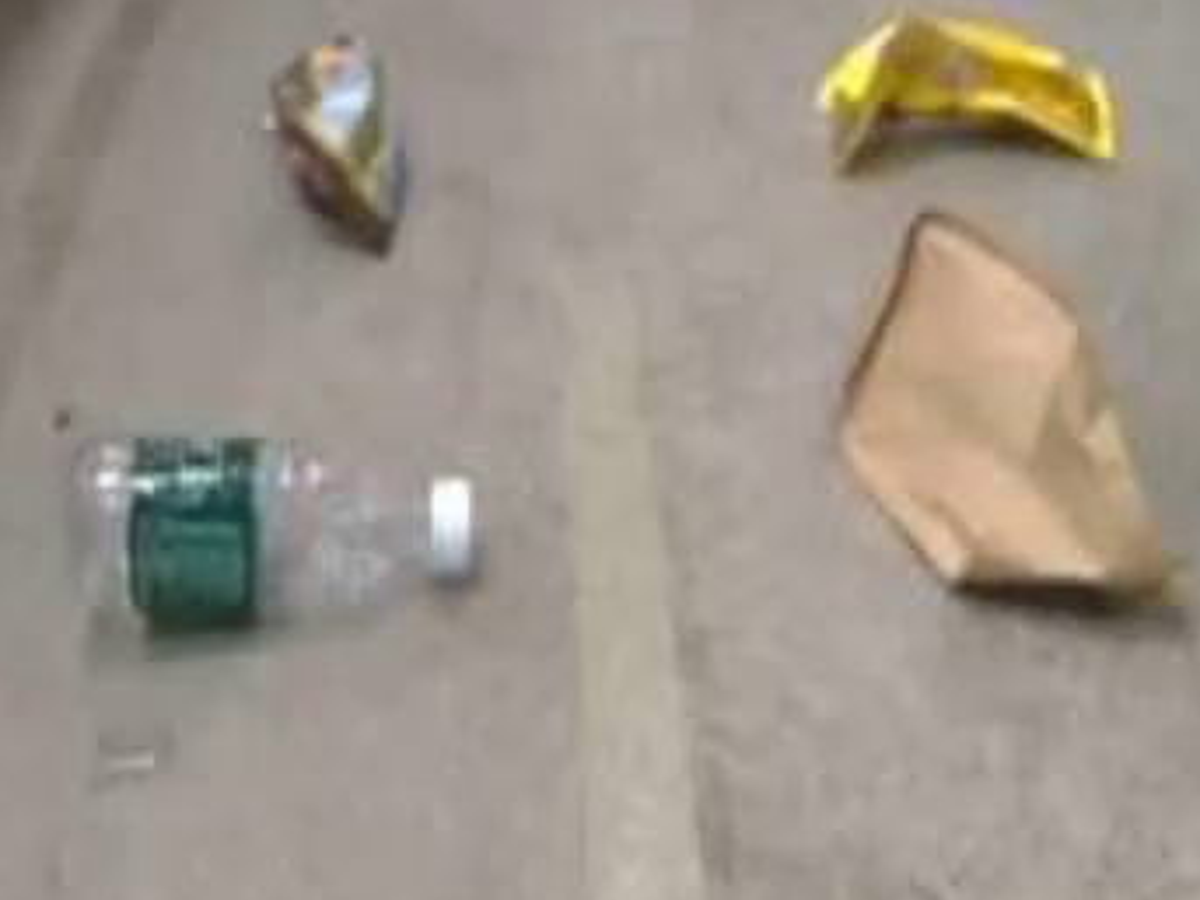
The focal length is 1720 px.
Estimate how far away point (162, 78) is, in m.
1.154
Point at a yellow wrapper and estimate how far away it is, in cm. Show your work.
Location: (974, 71)
Endpoints: (819, 90), (1103, 83)
Apparent size = √((1103 − 819)² + (90 − 83)²) = 284 px
Real size ≈ 16.7 cm
Depth = focal length × real size ÷ apparent size = 1720 × 16.7 ÷ 284 = 101.1 cm
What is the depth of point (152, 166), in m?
1.050
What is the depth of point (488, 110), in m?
1.076
